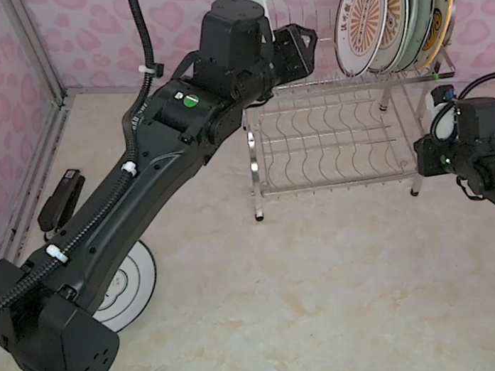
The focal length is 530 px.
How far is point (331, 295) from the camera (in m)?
0.921
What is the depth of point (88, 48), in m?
1.178
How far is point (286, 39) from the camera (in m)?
0.646
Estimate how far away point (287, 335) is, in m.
0.875
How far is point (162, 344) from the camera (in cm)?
86.9
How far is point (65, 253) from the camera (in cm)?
45.5
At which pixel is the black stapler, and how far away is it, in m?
(52, 217), 0.954 m
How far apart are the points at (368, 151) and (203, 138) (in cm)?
57.7
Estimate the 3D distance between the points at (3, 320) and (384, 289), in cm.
63.6
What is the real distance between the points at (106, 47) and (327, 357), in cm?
78.5
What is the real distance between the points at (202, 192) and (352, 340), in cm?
39.5
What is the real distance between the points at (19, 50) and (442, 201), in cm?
92.9
